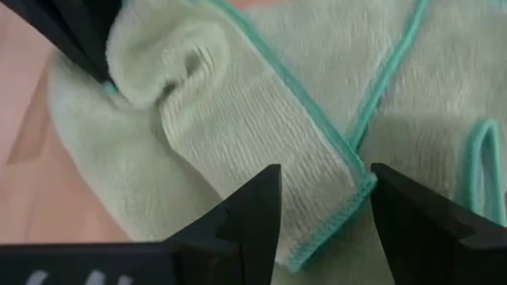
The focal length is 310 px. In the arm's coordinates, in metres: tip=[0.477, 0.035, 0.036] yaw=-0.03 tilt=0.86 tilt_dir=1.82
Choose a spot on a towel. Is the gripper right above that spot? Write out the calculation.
Towel: pixel (411, 70)
Going straight down, the gripper lands at: (337, 185)
Gap right in the picture: about 0.034 m
Gap up in the picture: about 0.055 m
Picture right, in the arm's axes = (cos(yaw), sin(yaw)) = (cos(-0.03), sin(-0.03)) = (1.000, -0.030)
Picture up, in the arm's axes = (-sin(yaw), cos(yaw)) = (0.030, 1.000)
Move = gap right * picture right + gap up * picture up = 0.034 * (1.000, -0.030) + 0.055 * (0.030, 1.000) = (0.036, 0.054) m
Goal = tip + move = (0.477, 0.035) + (0.036, 0.054) = (0.513, 0.089) m
Length of the move = sqrt(0.036^2 + 0.054^2) = 0.065 m
Lined up (within 0.02 m)? 0.065 >= 0.02, so no
